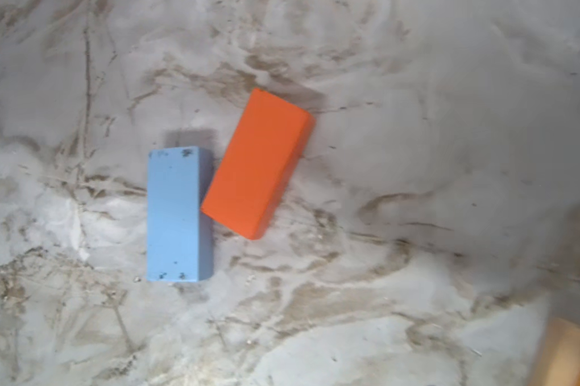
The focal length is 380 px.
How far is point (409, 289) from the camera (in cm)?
16.6
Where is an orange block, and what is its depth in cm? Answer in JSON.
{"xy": [257, 164], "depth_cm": 17.3}
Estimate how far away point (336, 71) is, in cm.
18.1
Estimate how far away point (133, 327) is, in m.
0.203
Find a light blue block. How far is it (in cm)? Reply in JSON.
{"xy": [178, 213], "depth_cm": 18.4}
